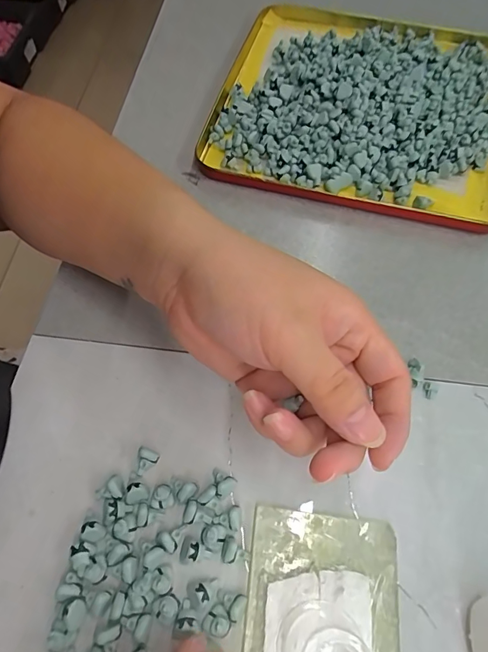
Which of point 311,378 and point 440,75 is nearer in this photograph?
point 311,378

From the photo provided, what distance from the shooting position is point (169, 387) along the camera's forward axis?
0.812ft

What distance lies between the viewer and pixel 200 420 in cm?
23.8

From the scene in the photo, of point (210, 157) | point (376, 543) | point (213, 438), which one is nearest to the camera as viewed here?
point (376, 543)

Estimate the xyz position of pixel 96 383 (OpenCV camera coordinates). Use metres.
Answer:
(-0.089, 0.035, 0.252)

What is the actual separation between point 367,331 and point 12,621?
210mm

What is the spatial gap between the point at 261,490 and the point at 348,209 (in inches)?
8.31

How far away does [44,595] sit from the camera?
0.644ft

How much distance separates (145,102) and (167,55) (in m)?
0.049

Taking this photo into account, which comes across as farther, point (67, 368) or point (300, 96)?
point (300, 96)

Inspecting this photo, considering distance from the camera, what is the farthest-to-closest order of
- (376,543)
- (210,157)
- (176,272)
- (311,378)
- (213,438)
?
(210,157) → (213,438) → (376,543) → (176,272) → (311,378)

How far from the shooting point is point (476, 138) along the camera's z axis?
33.8 centimetres

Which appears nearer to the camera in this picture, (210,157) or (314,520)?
(314,520)

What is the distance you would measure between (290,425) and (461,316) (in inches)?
6.28

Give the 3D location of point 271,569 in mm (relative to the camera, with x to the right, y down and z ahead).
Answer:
(13, 116, 198)

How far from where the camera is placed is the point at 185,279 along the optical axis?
7.10 inches

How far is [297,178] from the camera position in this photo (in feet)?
1.049

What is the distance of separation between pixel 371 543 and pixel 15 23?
2.591 m

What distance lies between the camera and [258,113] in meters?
0.350

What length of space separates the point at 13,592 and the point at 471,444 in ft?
0.808

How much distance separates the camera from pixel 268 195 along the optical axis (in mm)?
328

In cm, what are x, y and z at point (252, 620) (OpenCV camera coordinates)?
(0.4, 13.6, 19.1)

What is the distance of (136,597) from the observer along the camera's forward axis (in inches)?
7.39
